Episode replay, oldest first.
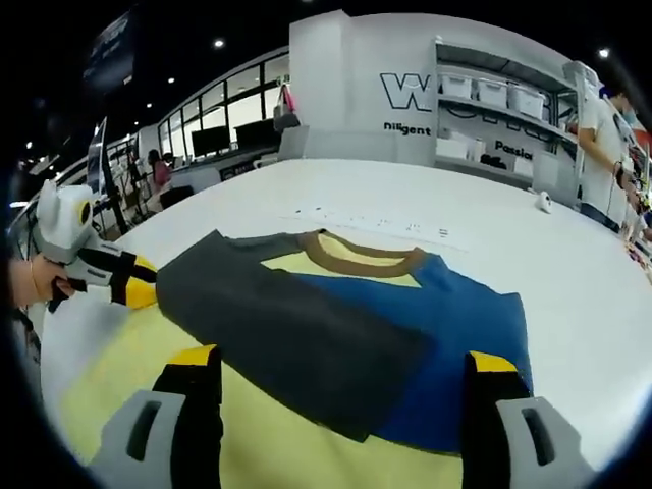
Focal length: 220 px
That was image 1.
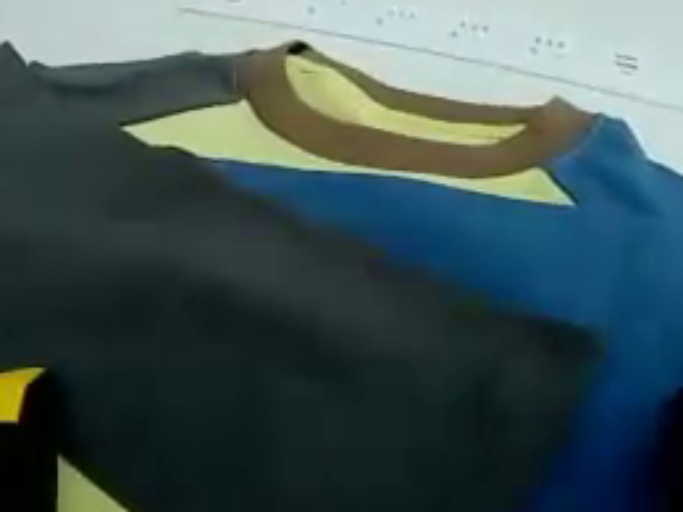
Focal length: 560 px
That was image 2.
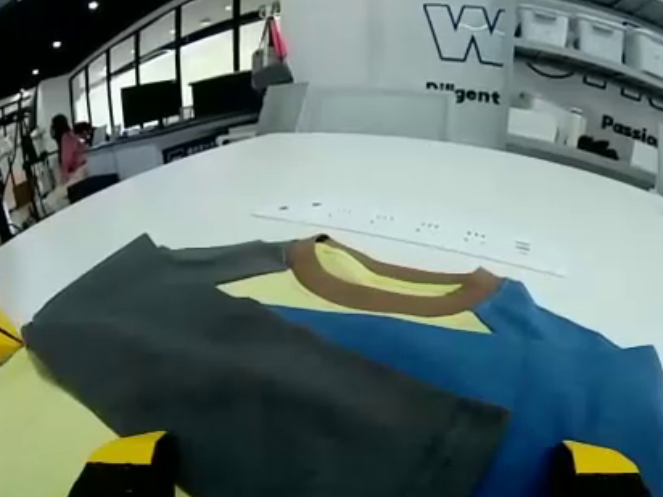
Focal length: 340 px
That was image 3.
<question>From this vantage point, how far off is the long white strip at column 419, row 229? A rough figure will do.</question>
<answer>The long white strip at column 419, row 229 is at a depth of 29 centimeters.</answer>
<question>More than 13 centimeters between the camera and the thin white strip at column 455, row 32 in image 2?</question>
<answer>Yes</answer>
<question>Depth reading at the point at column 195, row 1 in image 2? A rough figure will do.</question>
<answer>The camera is separated from the point at column 195, row 1 in image 2 by 31 centimeters.</answer>
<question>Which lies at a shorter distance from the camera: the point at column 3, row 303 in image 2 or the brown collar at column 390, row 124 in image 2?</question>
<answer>Between the point at column 3, row 303 in image 2 and the brown collar at column 390, row 124 in image 2, the one more in the foreground is the point at column 3, row 303 in image 2.</answer>
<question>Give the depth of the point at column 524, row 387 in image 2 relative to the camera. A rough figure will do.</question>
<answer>Relative to the camera, the point at column 524, row 387 in image 2 sits at a depth of 12 centimeters.</answer>
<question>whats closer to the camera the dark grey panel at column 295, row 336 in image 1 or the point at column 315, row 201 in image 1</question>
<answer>Of the dark grey panel at column 295, row 336 in image 1 and the point at column 315, row 201 in image 1, the shallower in depth is the dark grey panel at column 295, row 336 in image 1.</answer>
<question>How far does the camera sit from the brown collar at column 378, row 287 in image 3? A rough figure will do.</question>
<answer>The brown collar at column 378, row 287 in image 3 is at a depth of 20 centimeters.</answer>
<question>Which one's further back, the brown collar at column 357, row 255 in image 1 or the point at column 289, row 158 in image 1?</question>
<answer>Comparing the brown collar at column 357, row 255 in image 1 with the point at column 289, row 158 in image 1, the object at greater depth is the point at column 289, row 158 in image 1.</answer>
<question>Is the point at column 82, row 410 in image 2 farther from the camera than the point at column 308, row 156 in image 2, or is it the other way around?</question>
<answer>Comparing how far the point at column 82, row 410 in image 2 and the point at column 308, row 156 in image 2 are from the camera, the farther is the point at column 308, row 156 in image 2.</answer>
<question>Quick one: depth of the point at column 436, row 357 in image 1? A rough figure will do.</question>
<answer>Relative to the camera, the point at column 436, row 357 in image 1 sits at a depth of 12 centimeters.</answer>
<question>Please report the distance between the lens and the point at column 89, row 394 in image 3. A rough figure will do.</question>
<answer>Seen from the camera, the point at column 89, row 394 in image 3 lies at a depth of 12 centimeters.</answer>
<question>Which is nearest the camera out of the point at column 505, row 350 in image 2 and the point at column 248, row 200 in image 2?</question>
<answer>Comparing the point at column 505, row 350 in image 2 and the point at column 248, row 200 in image 2, the smaller distance from the camera belongs to the point at column 505, row 350 in image 2.</answer>
